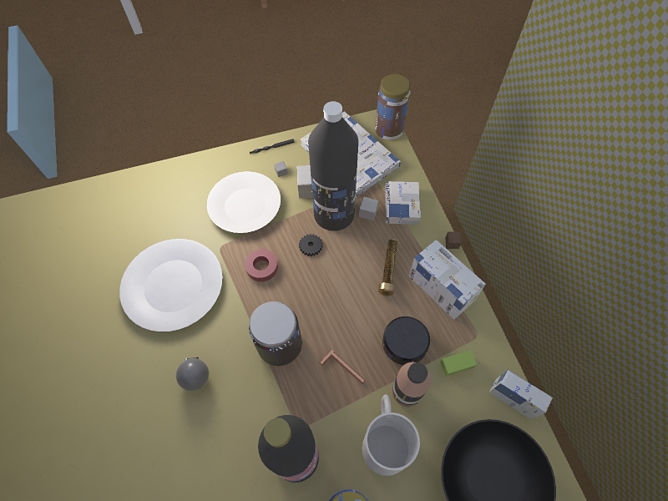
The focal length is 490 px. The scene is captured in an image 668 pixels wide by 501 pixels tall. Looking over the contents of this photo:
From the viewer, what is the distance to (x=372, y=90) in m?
2.09

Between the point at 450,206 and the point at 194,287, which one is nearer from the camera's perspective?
the point at 194,287

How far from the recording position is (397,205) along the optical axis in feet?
3.38

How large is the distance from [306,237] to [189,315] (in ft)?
0.92

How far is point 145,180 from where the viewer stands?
1.10m

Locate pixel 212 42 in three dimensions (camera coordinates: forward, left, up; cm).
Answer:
(224.0, 55.8, 95.7)

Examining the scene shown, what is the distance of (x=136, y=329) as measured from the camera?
3.060 feet

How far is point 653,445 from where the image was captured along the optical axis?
1073 millimetres

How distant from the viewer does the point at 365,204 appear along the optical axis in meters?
1.03

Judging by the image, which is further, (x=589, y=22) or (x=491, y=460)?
(x=589, y=22)

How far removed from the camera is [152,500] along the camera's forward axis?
79.4cm

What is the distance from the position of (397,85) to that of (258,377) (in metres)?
0.66

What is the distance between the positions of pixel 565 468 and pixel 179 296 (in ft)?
2.48

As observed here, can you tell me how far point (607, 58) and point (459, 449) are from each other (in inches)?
29.81

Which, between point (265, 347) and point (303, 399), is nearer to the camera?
point (265, 347)

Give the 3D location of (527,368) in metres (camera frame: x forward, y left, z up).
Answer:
(1.519, -0.602, -0.368)

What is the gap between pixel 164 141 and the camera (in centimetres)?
196.2
